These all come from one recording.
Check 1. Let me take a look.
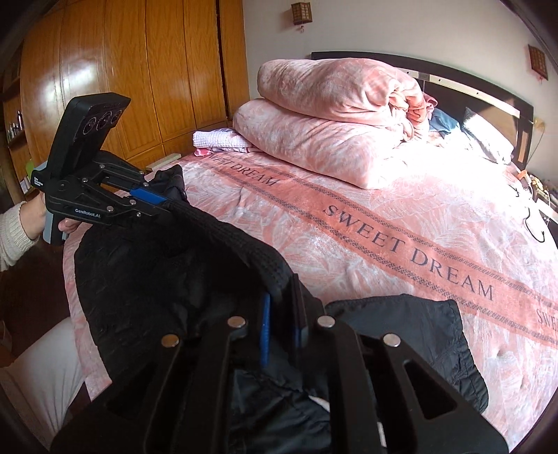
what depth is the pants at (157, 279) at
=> about 0.291 m
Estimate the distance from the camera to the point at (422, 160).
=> about 0.724 m
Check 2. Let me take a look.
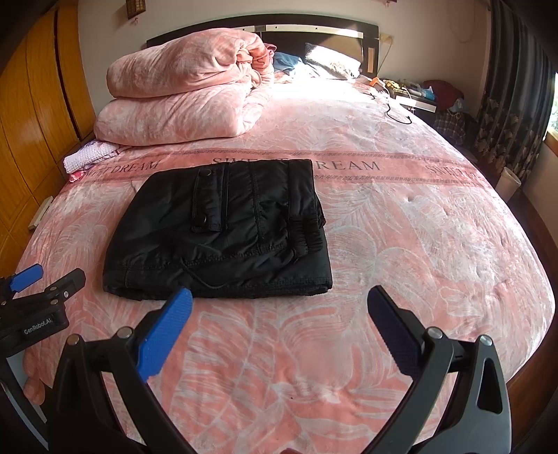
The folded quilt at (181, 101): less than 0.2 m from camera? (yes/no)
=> no
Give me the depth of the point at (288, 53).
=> about 1.242 m
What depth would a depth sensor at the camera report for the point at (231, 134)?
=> about 0.567 m
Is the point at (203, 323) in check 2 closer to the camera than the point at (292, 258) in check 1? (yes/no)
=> yes
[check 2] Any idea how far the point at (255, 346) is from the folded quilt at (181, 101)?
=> about 0.662 m
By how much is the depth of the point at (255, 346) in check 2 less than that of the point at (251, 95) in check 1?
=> 1.961 m
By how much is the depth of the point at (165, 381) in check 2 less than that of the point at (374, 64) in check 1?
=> 0.261 m
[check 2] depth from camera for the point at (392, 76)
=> about 1.358 m
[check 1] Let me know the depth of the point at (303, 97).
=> about 0.557 m
